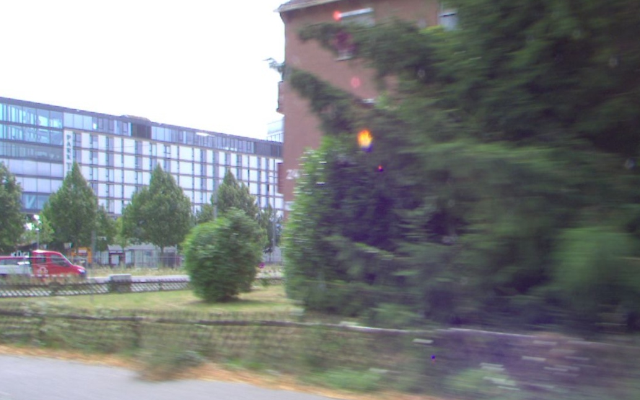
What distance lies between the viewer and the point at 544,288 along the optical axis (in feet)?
23.0

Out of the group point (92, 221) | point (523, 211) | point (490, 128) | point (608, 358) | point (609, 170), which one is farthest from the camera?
point (92, 221)

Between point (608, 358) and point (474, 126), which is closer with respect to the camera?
point (608, 358)

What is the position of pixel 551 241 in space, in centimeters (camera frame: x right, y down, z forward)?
(249, 42, 628)

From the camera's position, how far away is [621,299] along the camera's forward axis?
6.51 metres

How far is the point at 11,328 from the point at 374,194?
6.88m

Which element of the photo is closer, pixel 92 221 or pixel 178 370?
pixel 178 370

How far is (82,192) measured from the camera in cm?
7321

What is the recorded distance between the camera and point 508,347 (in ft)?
17.8

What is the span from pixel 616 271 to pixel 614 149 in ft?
14.9

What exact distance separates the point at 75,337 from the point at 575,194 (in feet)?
23.8

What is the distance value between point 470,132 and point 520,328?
275cm

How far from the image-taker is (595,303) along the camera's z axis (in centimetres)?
540

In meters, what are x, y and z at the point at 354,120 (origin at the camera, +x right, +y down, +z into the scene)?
(0.53, -1.12, 9.16)

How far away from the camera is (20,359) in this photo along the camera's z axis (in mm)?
9194

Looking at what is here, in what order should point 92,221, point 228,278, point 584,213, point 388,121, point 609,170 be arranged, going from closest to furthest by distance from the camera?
point 584,213 < point 609,170 < point 388,121 < point 228,278 < point 92,221

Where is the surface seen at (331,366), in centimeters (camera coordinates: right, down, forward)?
(13, 181, 681)

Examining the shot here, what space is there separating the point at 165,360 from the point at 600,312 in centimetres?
500

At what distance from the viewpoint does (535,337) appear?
618 cm

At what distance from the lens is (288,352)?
23.9 feet

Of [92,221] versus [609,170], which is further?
[92,221]

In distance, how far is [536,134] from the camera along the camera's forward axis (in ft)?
26.2

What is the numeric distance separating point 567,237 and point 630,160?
3092 mm
